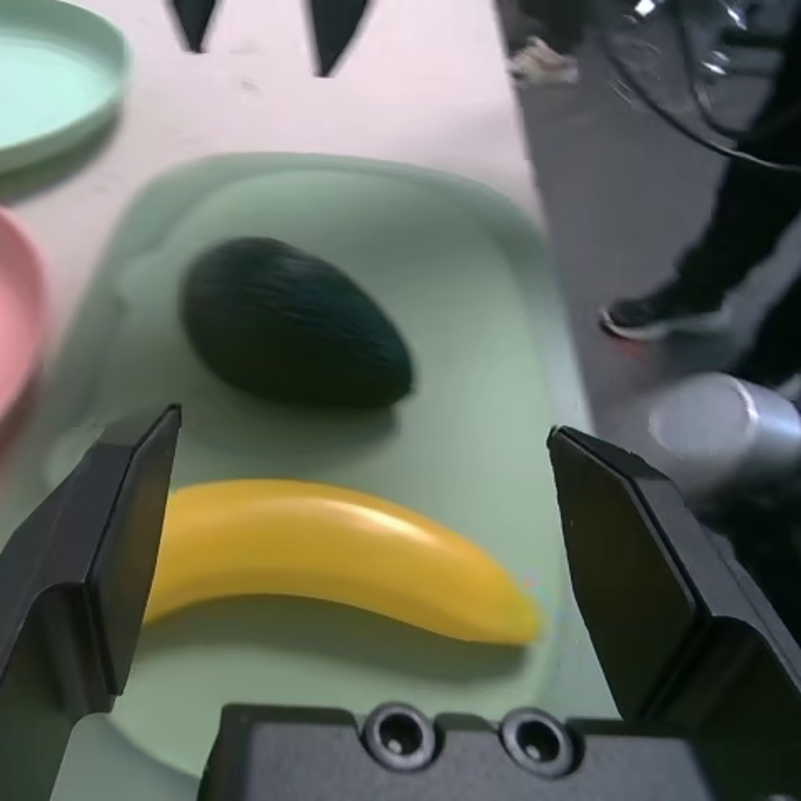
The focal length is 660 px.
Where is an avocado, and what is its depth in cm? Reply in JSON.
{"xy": [279, 324], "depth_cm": 19.9}
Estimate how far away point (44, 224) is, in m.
0.30
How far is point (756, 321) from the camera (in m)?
1.31
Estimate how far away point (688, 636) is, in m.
0.08
